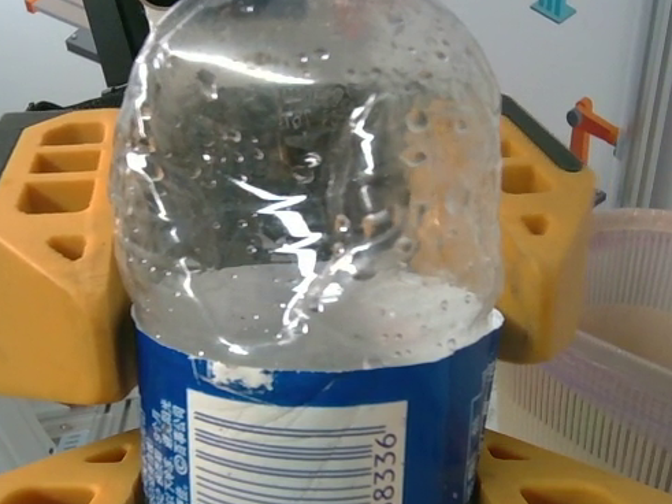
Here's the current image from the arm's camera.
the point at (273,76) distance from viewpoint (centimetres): 6.0
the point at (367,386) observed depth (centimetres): 5.5
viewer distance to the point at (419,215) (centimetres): 6.2
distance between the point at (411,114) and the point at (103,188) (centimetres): 4.9
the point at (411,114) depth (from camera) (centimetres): 6.3
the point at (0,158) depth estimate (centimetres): 9.0
